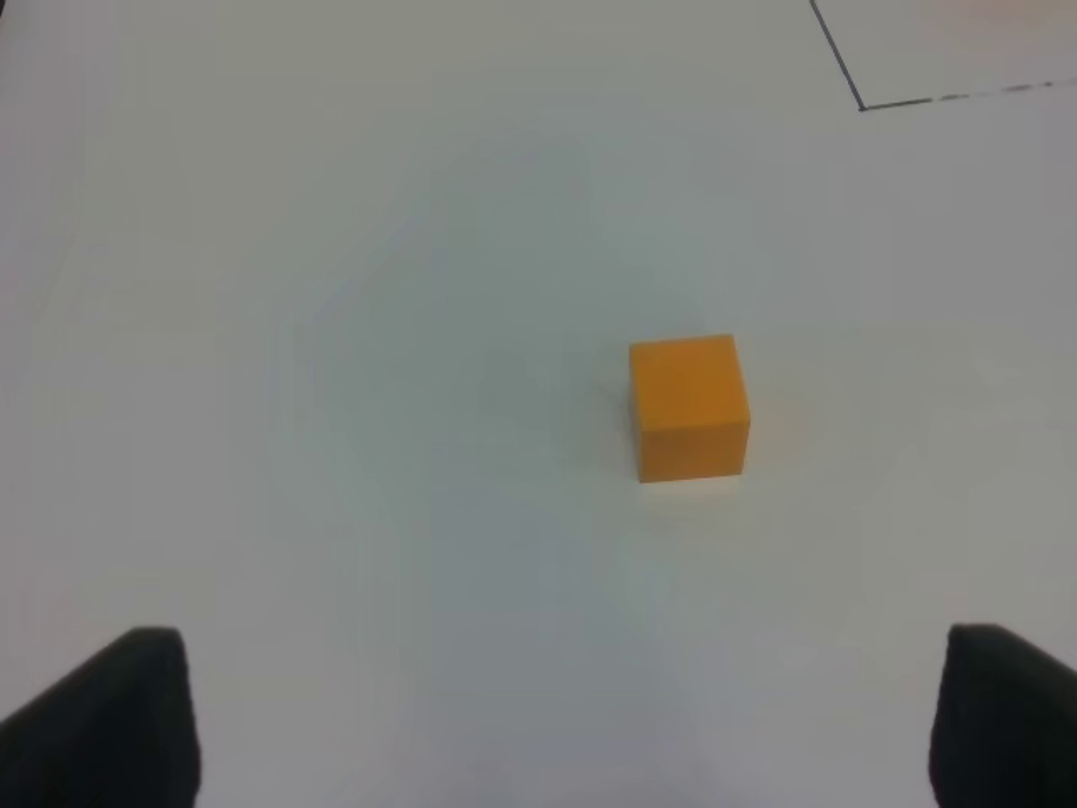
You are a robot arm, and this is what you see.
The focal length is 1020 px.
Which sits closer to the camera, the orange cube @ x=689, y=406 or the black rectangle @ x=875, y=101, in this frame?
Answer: The orange cube
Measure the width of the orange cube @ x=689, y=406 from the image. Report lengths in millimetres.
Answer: 40 millimeters
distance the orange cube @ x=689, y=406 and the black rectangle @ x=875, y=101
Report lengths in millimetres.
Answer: 229 millimeters
